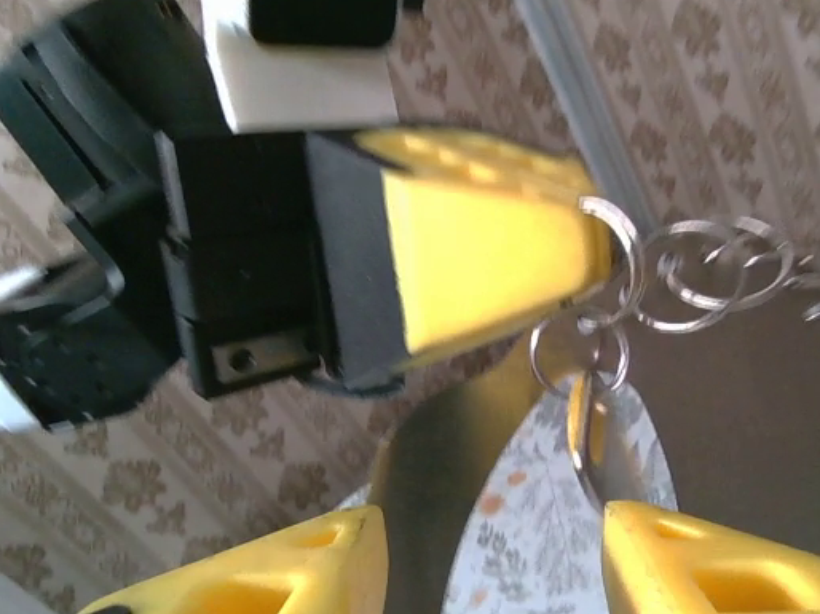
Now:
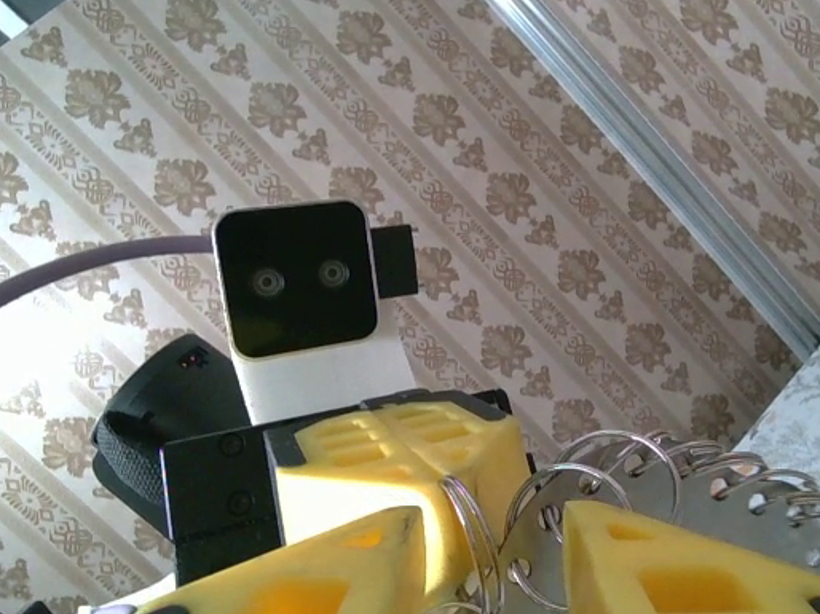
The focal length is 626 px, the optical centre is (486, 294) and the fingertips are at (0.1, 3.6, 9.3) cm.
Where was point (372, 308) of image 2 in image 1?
[391, 17]
